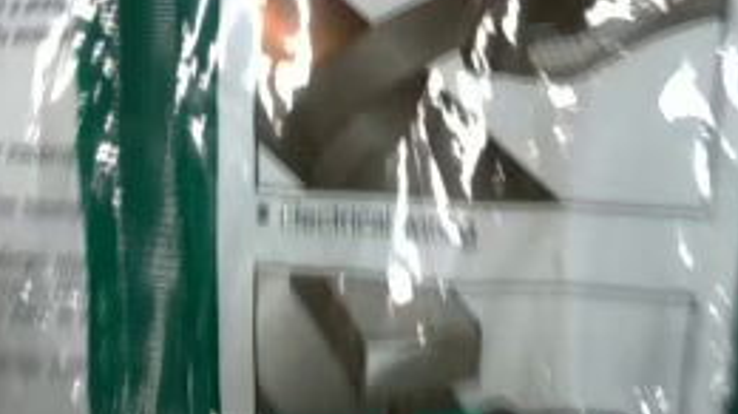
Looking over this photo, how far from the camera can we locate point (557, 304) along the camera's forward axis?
0.366 ft

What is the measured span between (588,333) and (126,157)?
63mm

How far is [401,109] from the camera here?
11.2 cm

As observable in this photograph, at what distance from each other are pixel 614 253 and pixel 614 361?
1.3 cm

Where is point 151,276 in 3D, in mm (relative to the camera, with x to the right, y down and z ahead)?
(-29, 9, 123)

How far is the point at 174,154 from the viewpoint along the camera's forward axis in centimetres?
12.0

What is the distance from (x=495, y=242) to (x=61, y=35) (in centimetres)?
6.3

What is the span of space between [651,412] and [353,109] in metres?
0.05

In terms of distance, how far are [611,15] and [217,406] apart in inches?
2.79

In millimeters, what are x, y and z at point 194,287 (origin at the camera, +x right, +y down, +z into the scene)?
(-23, 11, 122)

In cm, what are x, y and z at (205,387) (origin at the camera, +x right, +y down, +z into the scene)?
(-2.2, 2.4, 12.3)

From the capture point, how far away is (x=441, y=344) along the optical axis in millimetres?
115

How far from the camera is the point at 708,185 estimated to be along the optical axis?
0.11 m

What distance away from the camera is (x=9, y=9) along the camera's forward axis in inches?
4.85

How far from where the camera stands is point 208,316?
4.80 inches

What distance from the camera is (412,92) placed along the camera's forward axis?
11.1 cm

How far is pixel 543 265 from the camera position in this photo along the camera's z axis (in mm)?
111
